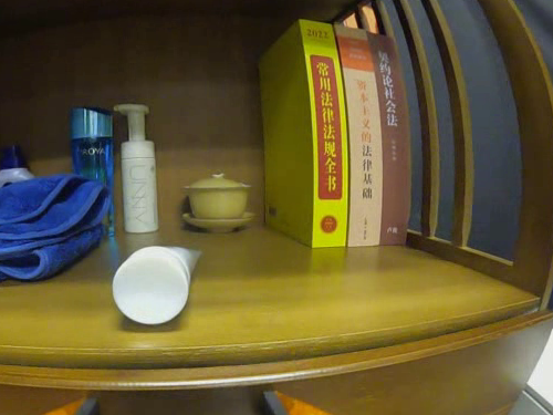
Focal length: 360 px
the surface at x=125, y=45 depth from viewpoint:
48.1 centimetres
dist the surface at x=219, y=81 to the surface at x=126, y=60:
15.2 centimetres
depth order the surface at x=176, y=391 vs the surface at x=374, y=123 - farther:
The surface at x=374, y=123
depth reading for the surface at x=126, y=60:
48.4 centimetres
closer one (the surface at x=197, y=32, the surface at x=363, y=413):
The surface at x=363, y=413
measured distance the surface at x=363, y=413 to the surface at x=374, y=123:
33.6 centimetres
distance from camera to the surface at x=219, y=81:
52.1 centimetres
